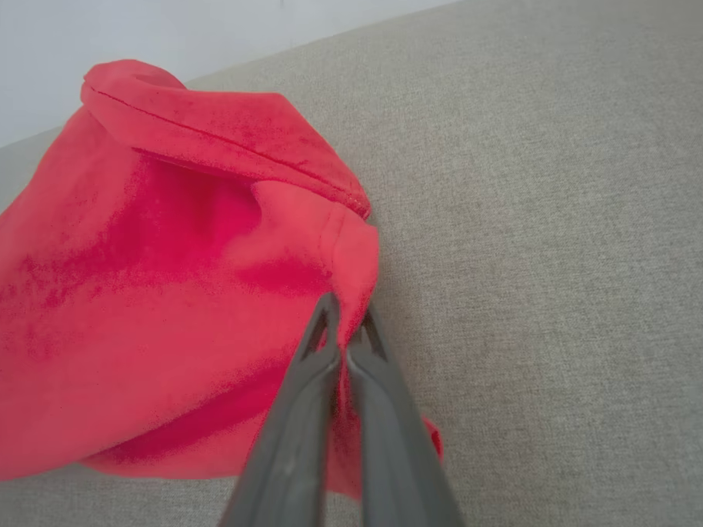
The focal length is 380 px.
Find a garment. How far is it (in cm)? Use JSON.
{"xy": [134, 295], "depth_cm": 20.1}
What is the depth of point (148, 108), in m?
0.180
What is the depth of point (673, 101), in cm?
20.0
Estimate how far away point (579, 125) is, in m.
0.205
